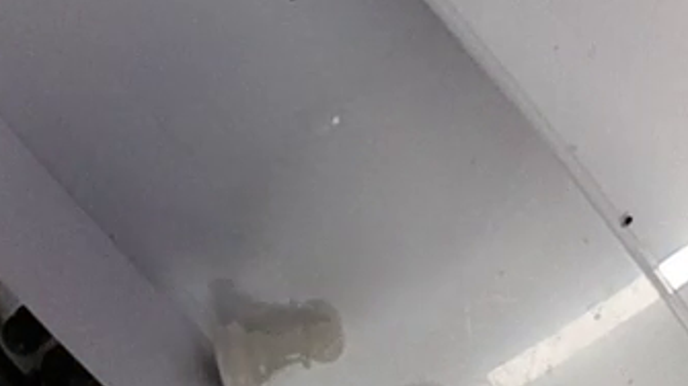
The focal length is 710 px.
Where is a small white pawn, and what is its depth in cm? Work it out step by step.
Position in the image: (274, 337)
Edges: (219, 365), (336, 314)
Apparent size = sqrt((336 - 219)^2 + (365 - 314)^2) = 128 px
Actual size: about 2.5 cm
Distance = focal length * actual size / apparent size = 710 * 2.5 / 128 = 13.9 cm
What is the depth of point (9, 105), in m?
0.128
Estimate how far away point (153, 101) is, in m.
0.126
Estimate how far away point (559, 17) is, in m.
0.117
